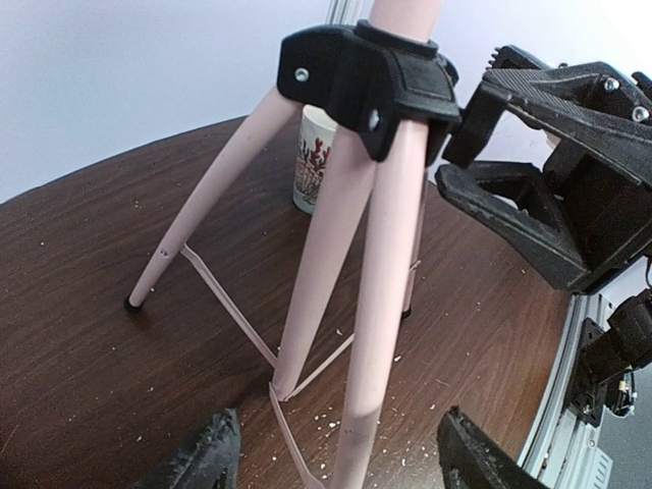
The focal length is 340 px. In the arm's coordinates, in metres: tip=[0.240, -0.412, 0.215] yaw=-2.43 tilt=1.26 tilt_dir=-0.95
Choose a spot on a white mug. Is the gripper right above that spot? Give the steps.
White mug: pixel (318, 126)
Going straight down, the gripper lands: below the image
Gap right in the image: about -0.011 m
Gap up in the image: about 0.345 m
Image right, in the arm's axes = (cos(yaw), sin(yaw)) = (cos(-2.43), sin(-2.43)) = (-0.757, -0.653)
Image up, in the arm's axes = (-sin(yaw), cos(yaw)) = (0.653, -0.757)
Move = gap right * image right + gap up * image up = -0.011 * (-0.757, -0.653) + 0.345 * (0.653, -0.757) = (0.234, -0.254) m
Goal = tip + move = (0.240, -0.412) + (0.234, -0.254) = (0.474, -0.666) m
Length of the move = sqrt(0.234^2 + (-0.254)^2) = 0.345 m
Lined up (within 0.02 m)? 0.345 >= 0.02, so no
